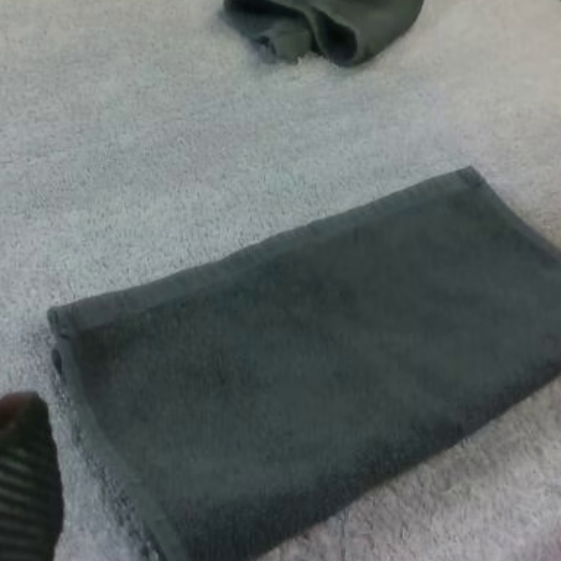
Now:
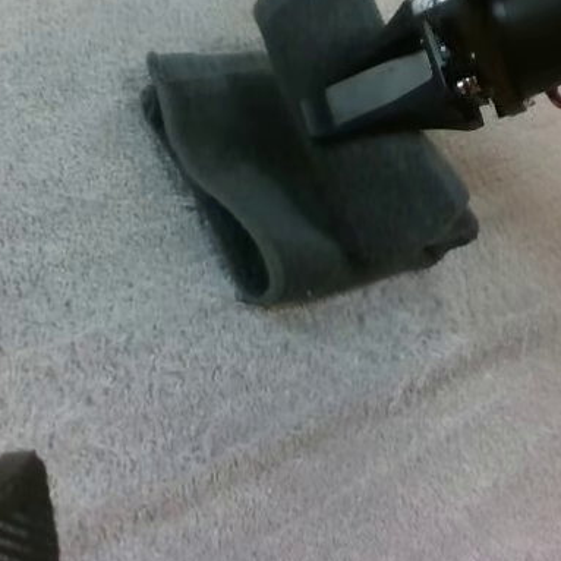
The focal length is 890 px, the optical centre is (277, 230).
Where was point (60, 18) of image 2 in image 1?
[214, 214]
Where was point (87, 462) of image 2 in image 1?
out of view
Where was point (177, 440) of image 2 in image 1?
out of view
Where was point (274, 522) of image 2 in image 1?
out of view
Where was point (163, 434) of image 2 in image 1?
out of view
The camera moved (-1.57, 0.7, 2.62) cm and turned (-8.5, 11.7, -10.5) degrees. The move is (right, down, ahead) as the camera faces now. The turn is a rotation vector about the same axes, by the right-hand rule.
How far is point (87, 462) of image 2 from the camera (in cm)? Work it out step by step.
Same point in image 1: out of view, so can't triangulate
Estimated depth ~ 28.8 cm
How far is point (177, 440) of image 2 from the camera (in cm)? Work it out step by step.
Same point in image 1: out of view, so can't triangulate
Estimated depth ~ 30.8 cm
